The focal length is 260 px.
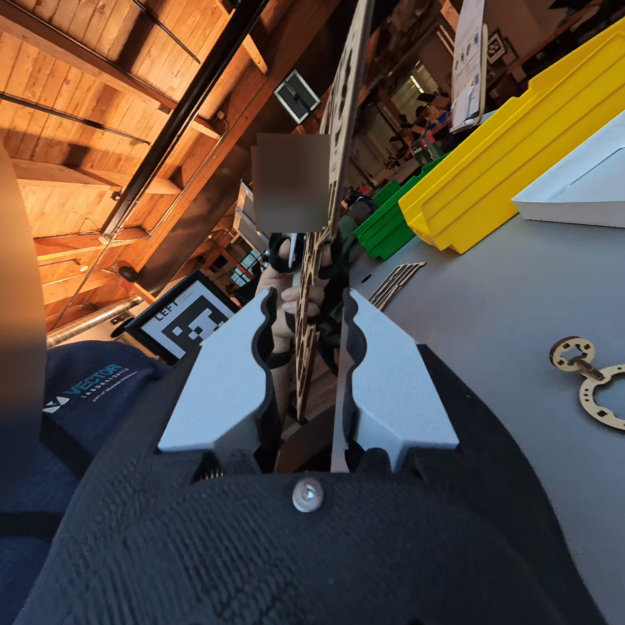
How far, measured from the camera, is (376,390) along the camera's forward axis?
7.6cm

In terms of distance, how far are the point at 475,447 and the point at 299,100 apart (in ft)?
8.793

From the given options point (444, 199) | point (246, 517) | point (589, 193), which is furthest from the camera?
point (444, 199)

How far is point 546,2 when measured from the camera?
4.740m

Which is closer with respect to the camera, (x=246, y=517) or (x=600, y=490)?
(x=246, y=517)

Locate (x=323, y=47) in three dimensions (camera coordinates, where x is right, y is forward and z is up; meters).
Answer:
(0.171, 3.997, 4.027)

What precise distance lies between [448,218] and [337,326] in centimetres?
58.4

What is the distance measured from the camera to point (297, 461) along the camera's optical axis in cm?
47.0

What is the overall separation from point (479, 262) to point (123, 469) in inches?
15.78

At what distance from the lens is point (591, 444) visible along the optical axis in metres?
0.137

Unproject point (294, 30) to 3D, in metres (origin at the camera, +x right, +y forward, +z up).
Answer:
(-0.271, 3.926, 4.218)

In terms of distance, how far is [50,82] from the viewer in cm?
234.9

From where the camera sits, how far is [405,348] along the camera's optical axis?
0.301ft

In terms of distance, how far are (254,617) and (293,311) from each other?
0.866 feet

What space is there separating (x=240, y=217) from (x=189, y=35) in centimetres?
383.3

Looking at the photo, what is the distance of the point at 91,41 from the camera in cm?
233.8

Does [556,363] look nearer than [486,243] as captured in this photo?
Yes

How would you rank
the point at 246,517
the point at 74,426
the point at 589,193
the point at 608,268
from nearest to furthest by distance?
the point at 246,517, the point at 608,268, the point at 74,426, the point at 589,193

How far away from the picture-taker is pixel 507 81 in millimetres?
3542

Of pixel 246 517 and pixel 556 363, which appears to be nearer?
pixel 246 517

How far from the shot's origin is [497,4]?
467.6cm

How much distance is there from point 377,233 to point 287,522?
70.0cm

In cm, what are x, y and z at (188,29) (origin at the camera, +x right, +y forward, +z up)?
(-138.1, 293.0, 315.7)
